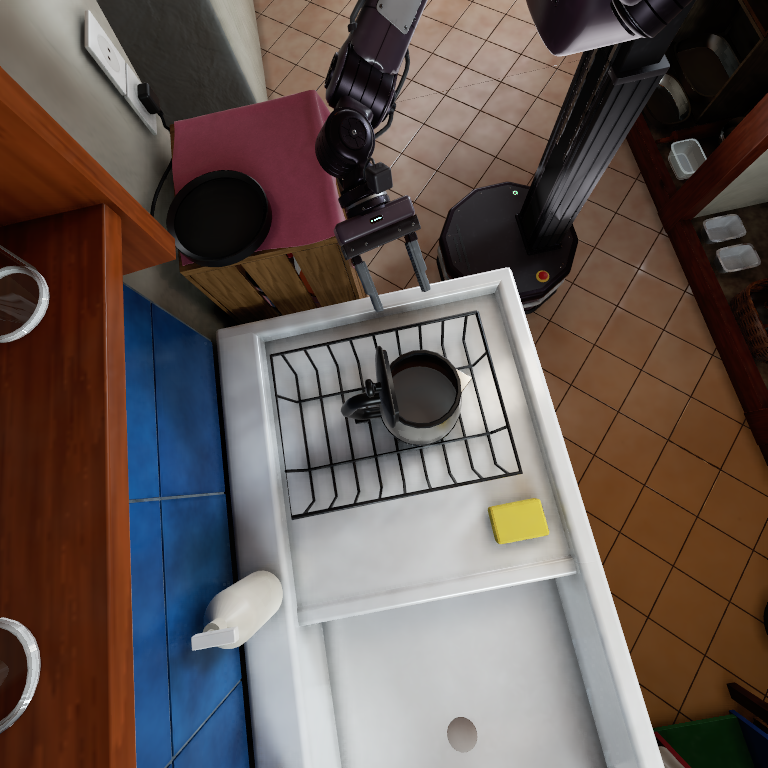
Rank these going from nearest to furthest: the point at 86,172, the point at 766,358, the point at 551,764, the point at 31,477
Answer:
the point at 31,477
the point at 86,172
the point at 551,764
the point at 766,358

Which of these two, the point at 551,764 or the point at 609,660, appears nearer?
the point at 609,660

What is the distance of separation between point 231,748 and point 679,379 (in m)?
1.820

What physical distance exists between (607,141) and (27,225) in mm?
1202

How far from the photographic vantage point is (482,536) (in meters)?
0.715

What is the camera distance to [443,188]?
185.2cm

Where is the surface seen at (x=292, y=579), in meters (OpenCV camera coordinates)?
(-0.171, 0.365, 0.717)

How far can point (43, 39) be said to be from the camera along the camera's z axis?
1.799ft

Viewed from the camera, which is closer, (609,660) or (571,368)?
(609,660)

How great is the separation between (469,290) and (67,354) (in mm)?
692

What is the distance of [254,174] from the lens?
733 millimetres

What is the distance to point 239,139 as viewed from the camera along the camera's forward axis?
755mm

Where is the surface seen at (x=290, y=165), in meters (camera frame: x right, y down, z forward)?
(-0.178, -0.415, 0.731)

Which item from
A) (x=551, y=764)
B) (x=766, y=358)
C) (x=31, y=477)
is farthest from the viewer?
(x=766, y=358)

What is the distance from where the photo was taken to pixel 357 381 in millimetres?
804

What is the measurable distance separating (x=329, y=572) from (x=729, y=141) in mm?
1875

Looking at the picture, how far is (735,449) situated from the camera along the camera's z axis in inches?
58.23

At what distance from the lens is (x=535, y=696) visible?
77.3 centimetres

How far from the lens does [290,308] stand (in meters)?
0.907

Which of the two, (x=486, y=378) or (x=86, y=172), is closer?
(x=86, y=172)

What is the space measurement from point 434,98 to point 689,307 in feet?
5.192

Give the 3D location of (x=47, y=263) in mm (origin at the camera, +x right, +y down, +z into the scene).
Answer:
(-234, -84, 267)

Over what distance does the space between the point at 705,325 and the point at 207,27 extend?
2.313 metres
